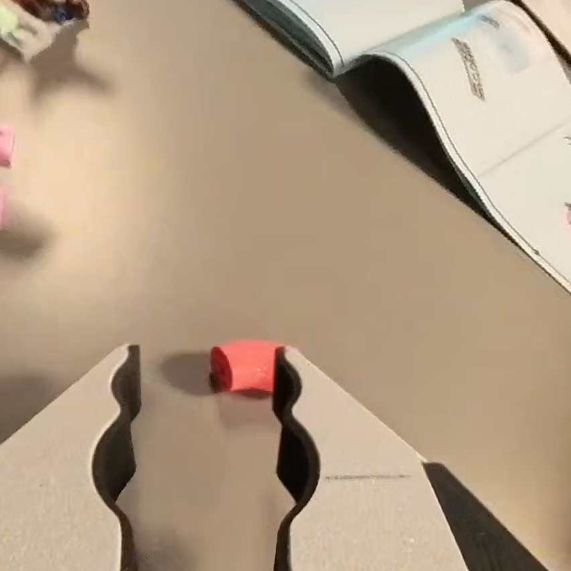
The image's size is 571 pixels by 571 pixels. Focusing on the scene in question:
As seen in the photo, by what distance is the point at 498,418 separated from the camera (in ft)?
0.679

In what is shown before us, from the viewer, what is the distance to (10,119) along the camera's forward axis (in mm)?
216

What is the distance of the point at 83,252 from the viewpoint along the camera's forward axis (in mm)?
190

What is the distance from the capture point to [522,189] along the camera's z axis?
0.966 ft

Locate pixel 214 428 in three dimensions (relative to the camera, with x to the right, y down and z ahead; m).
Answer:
(-0.023, 0.046, 0.166)

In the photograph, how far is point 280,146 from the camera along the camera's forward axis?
0.259 metres

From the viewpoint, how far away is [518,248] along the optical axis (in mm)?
271

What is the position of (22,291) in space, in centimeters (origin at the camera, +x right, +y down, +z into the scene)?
(-8.8, 0.2, 17.3)

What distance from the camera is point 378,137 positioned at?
0.940 feet

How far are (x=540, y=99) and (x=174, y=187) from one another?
0.213 metres

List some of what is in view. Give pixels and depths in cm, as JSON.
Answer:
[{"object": "red curved brick", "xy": [242, 369], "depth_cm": 16.6}]

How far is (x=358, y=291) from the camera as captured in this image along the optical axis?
8.75 inches
